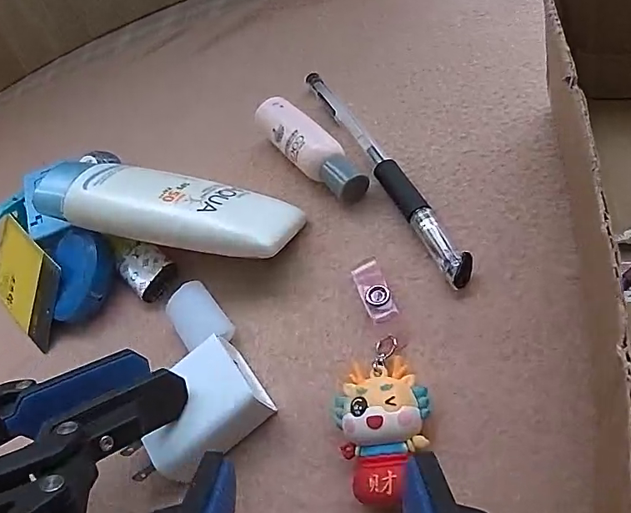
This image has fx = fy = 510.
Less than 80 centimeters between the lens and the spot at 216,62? yes
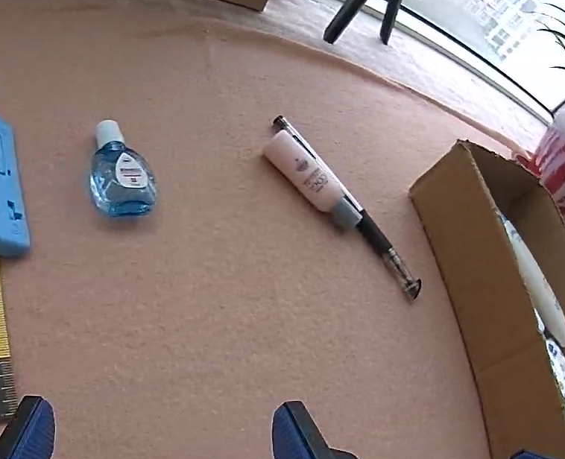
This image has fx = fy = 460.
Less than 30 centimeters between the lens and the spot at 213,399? yes
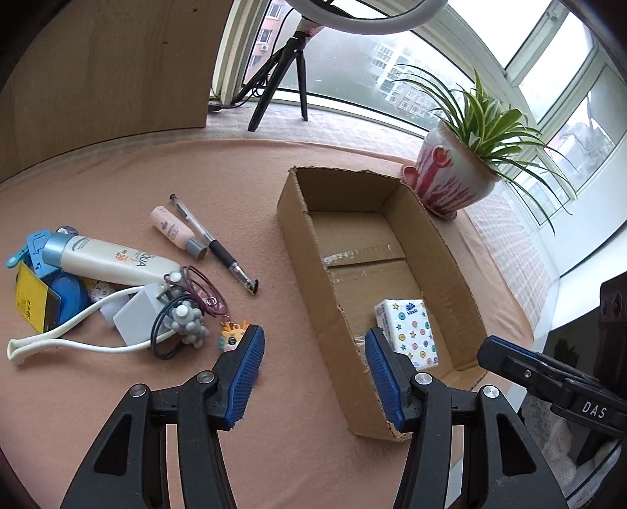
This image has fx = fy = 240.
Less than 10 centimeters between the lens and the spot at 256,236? no
